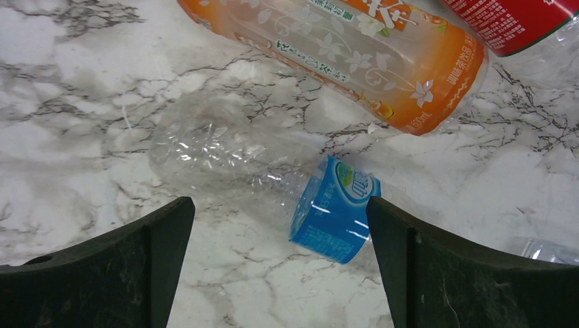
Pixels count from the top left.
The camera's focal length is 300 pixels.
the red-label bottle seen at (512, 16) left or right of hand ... right
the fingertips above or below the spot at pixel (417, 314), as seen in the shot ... above
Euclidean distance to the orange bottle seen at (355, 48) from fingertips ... 0.090 m
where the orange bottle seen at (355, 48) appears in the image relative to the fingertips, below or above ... above
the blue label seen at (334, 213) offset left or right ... 0.032 m right
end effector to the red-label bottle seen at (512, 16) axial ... 0.075 m
